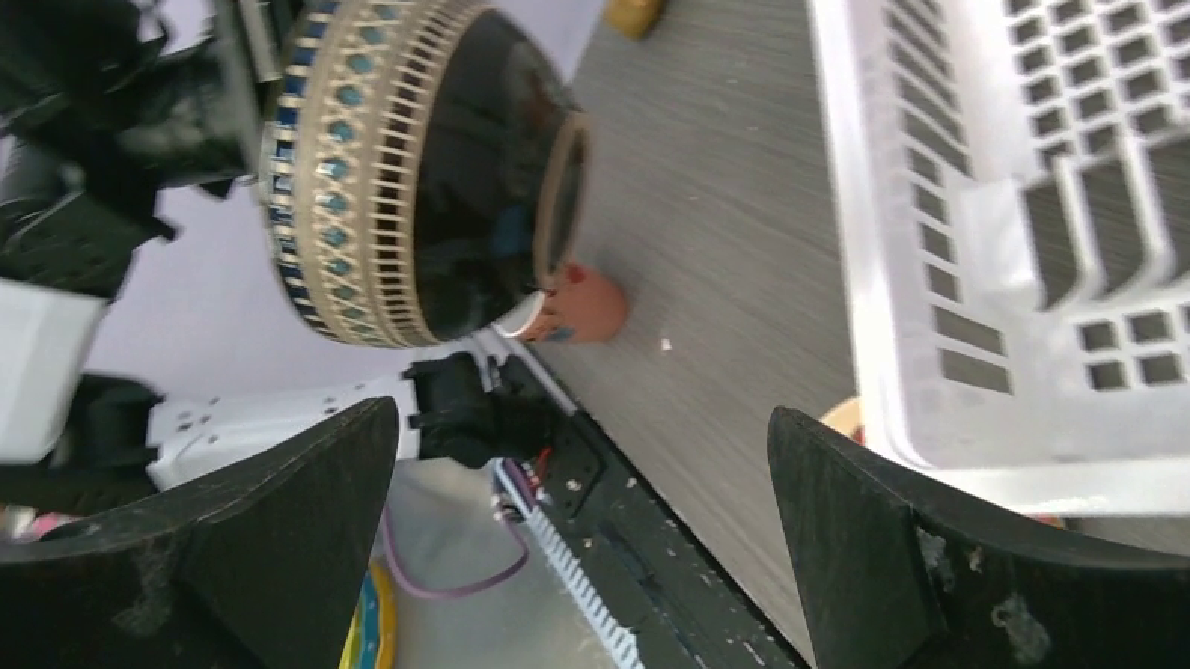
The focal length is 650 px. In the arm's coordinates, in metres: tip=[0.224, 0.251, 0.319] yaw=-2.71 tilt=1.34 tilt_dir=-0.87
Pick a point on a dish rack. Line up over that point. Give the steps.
Dish rack: at (1025, 89)
Where the gripper would land: (1027, 499)
Offset right in the image ≈ 0.049 m
Offset up in the image ≈ 0.219 m
Image right, in the arm's axes = (cos(yaw), sin(yaw)) = (cos(-2.71), sin(-2.71)) = (-0.908, -0.418)
Image up, in the arm's axes = (-sin(yaw), cos(yaw)) = (0.418, -0.908)
Move = offset right × image right + offset up × image up = 0.049 × (-0.908, -0.418) + 0.219 × (0.418, -0.908) = (0.047, -0.219) m
Target = tip + move = (0.224, 0.251) + (0.047, -0.219) = (0.271, 0.032) m
Distance to move = √(0.047² + (-0.219)²) = 0.224 m
Already lined up (within 0.02 m)? 0.224 ≥ 0.02, so no
